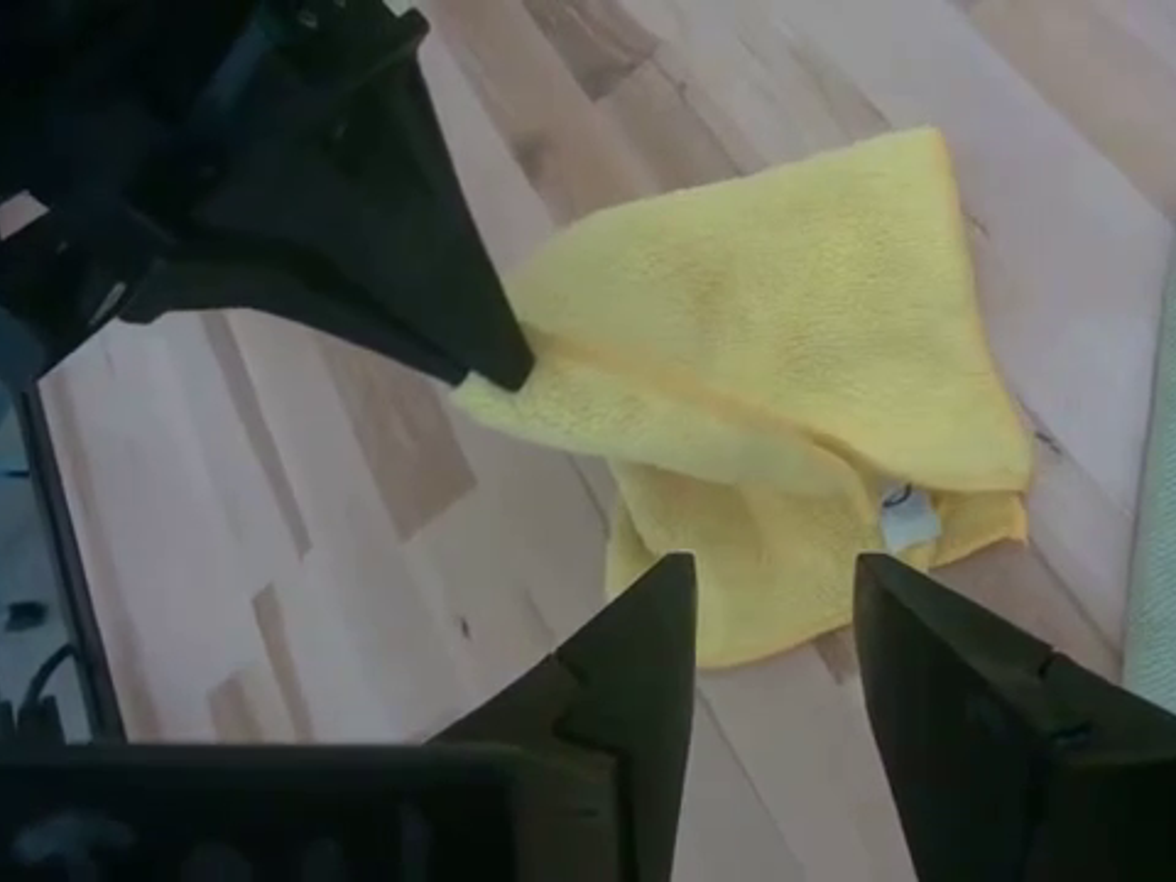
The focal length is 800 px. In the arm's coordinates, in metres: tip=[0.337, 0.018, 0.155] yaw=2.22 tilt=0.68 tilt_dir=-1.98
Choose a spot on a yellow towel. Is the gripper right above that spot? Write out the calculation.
Yellow towel: at (834, 290)
Spot straight below the gripper: (922, 608)
Gap right in the picture ~ -0.017 m
Gap up in the picture ~ 0.100 m
Picture right, in the arm's axes = (cos(yaw), sin(yaw)) = (cos(2.22), sin(2.22)) = (-0.605, 0.797)
Picture up, in the arm's axes = (-sin(yaw), cos(yaw)) = (-0.797, -0.605)
Move = gap right * picture right + gap up * picture up = -0.017 * (-0.605, 0.797) + 0.100 * (-0.797, -0.605) = (-0.069, -0.074) m
Target = tip + move = (0.337, 0.018) + (-0.069, -0.074) = (0.268, -0.056) m
Distance to move = sqrt((-0.069)**2 + (-0.074)**2) = 0.101 m
Lined up (within 0.02 m)? 0.101 >= 0.02, so no
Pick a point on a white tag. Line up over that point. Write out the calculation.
White tag: at (910, 523)
Spot straight below the gripper: (922, 608)
Gap right in the picture ~ -0.001 m
Gap up in the picture ~ 0.027 m
Picture right, in the arm's axes = (cos(yaw), sin(yaw)) = (cos(2.22), sin(2.22)) = (-0.605, 0.797)
Picture up, in the arm's axes = (-sin(yaw), cos(yaw)) = (-0.797, -0.605)
Move = gap right * picture right + gap up * picture up = -0.001 * (-0.605, 0.797) + 0.027 * (-0.797, -0.605) = (-0.021, -0.017) m
Target = tip + move = (0.337, 0.018) + (-0.021, -0.017) = (0.316, 0.001) m
Distance to move = sqrt((-0.021)**2 + (-0.017)**2) = 0.027 m
Already lined up (within 0.02 m)? 0.027 >= 0.02, so no
